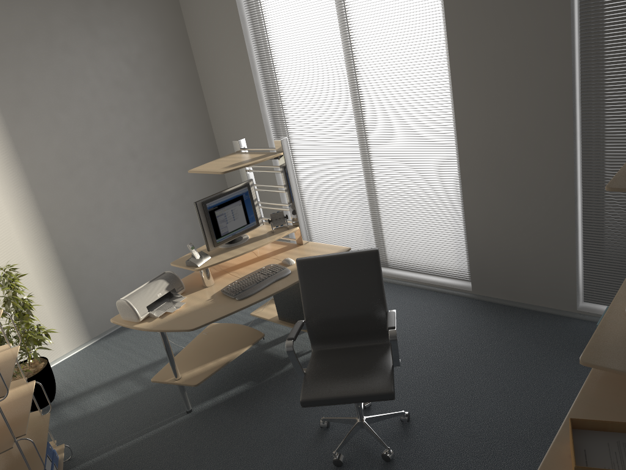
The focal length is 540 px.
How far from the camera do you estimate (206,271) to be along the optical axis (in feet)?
12.4

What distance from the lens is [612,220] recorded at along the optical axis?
354cm

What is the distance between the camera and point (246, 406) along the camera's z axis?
3.68m

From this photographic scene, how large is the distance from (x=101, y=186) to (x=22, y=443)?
241cm

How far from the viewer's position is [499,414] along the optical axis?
124 inches

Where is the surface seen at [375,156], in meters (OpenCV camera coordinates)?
(0.52, -0.66, 4.57)

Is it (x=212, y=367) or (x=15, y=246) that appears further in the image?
(x=15, y=246)

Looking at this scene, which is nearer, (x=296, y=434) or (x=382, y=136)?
(x=296, y=434)

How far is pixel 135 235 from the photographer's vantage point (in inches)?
205

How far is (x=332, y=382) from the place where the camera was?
2.84 m

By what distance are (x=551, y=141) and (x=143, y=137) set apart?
11.7ft

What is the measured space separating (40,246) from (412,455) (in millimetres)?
3424

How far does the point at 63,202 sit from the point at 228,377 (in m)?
2.12

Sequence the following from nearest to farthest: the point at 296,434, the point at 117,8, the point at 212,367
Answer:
1. the point at 296,434
2. the point at 212,367
3. the point at 117,8

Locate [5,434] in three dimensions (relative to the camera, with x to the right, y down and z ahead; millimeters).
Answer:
(-1611, 1042, 2838)

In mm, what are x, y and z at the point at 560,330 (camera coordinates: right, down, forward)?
(1727, 667, 3778)

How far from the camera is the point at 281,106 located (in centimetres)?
521

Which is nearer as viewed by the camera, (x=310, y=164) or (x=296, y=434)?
(x=296, y=434)

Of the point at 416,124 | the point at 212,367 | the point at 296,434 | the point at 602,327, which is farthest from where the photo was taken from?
the point at 416,124

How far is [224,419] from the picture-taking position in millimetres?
3597

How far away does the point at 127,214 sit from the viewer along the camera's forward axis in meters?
5.12

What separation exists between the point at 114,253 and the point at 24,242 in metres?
0.80

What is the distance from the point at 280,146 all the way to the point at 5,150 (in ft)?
7.28
